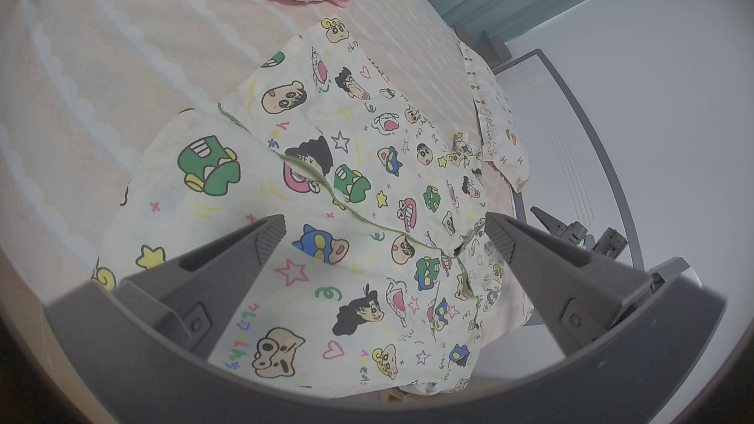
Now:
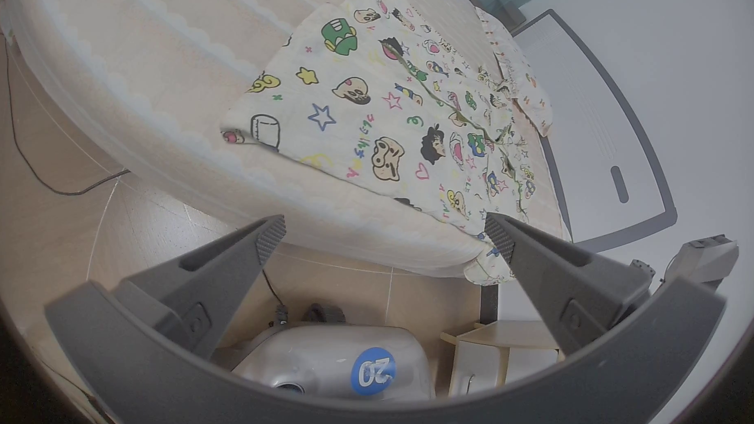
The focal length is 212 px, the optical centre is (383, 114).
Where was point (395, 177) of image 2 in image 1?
[288, 372]
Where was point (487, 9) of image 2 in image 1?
[472, 42]
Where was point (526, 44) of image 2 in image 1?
[509, 85]
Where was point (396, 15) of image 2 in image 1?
[342, 81]
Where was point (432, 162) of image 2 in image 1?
[350, 333]
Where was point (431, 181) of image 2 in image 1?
[347, 355]
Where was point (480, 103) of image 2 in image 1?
[445, 198]
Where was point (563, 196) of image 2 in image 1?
hidden
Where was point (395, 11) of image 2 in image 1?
[342, 74]
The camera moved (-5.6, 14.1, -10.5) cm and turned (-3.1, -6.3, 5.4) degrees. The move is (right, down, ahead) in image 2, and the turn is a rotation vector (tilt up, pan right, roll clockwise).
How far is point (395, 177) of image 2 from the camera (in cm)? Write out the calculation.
In image 1: (288, 372)
Lens distortion: too large to triangulate
Depth by eye ~ 21.6 cm
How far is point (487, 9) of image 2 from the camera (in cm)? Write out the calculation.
In image 1: (472, 42)
Lens distortion: too large to triangulate
Depth by eye ~ 163.3 cm
